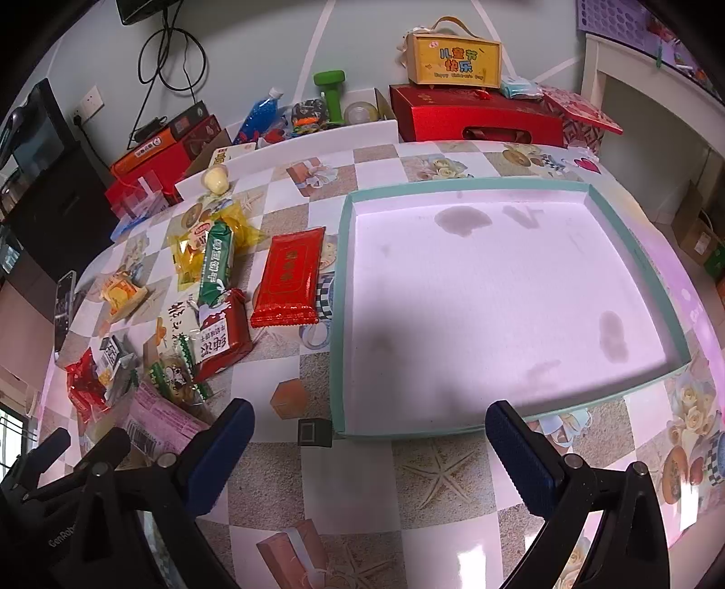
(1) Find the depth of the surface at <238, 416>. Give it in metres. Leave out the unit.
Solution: 0.088
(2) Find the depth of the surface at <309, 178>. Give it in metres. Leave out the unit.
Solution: 0.336
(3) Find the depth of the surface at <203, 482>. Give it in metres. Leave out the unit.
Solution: 0.061
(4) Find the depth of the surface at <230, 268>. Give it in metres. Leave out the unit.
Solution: 0.237
